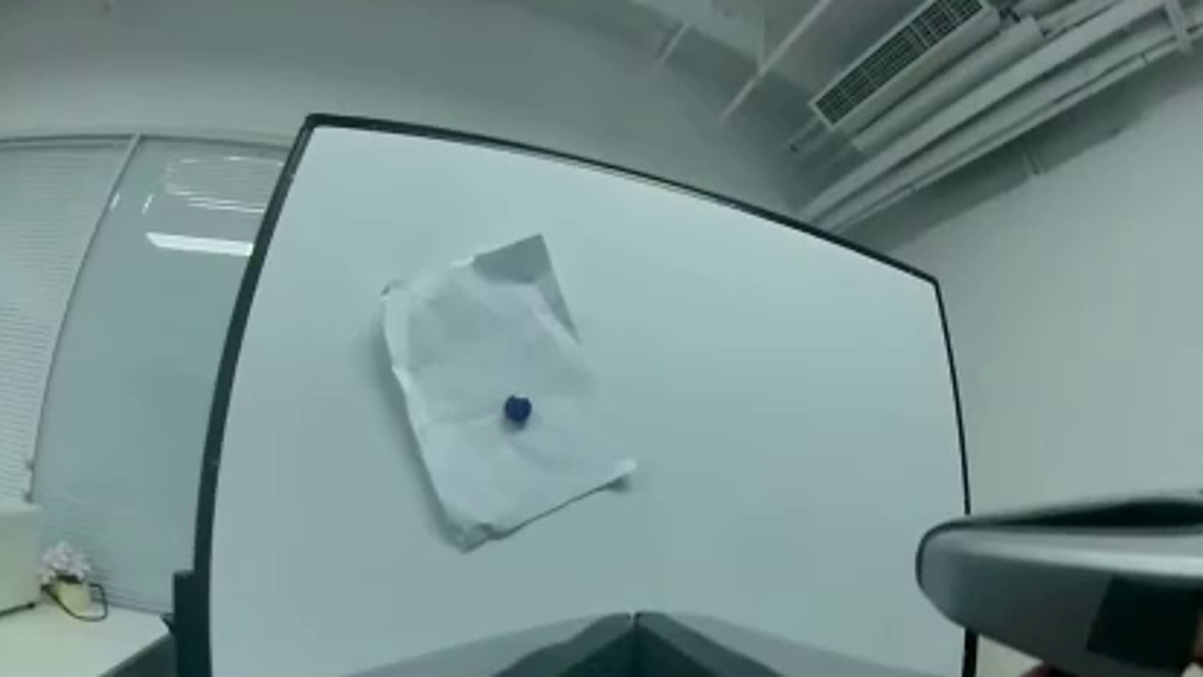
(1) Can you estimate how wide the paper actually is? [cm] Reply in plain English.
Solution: The physical width of the paper comes out to 19.7 centimetres.
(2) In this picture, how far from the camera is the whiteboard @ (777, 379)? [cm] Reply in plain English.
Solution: Relative to the camera, the whiteboard @ (777, 379) sits at a depth of 59.4 centimetres.
